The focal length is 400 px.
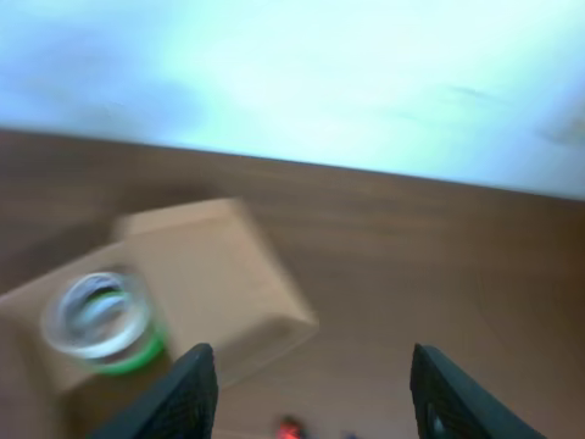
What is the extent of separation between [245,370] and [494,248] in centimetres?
41.1

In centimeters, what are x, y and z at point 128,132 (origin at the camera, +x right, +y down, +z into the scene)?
(-25.2, -13.5, 62.4)

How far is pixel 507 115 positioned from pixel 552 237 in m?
0.245

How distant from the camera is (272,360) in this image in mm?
498

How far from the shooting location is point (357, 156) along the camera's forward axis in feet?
2.007

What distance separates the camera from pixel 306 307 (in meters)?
0.532

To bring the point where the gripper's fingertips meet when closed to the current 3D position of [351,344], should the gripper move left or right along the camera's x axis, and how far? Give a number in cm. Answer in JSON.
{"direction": "right", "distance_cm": 7.2}

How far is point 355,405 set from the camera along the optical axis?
481 millimetres

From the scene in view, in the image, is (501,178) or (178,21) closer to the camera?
(178,21)

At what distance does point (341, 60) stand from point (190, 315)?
336mm

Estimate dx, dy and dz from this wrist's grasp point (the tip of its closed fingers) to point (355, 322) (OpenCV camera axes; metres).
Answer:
(0.079, 0.104, 0.433)

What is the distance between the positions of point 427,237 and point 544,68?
27.0cm

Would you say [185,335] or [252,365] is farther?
[252,365]

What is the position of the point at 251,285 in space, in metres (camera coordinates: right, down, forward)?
(-0.051, 0.084, 0.504)

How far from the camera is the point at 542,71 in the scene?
1.436 feet

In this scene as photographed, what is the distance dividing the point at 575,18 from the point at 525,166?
25.0 cm

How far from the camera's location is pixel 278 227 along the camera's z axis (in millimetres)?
584

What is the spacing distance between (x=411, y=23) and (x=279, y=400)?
0.452 m

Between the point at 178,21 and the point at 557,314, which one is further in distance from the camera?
the point at 557,314

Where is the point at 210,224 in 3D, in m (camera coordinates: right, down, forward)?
(-0.107, 0.007, 0.528)

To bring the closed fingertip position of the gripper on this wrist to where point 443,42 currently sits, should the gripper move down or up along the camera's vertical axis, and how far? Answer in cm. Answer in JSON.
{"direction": "up", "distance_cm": 22.8}

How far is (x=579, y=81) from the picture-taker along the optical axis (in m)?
0.443

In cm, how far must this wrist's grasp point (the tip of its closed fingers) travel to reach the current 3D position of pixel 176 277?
38.7

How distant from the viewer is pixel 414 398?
9.1 cm

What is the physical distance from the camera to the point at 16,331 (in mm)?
494

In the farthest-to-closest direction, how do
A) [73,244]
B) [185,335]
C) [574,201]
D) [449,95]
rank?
[574,201], [73,244], [449,95], [185,335]

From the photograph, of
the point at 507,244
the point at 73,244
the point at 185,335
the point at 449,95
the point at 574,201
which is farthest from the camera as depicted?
the point at 574,201
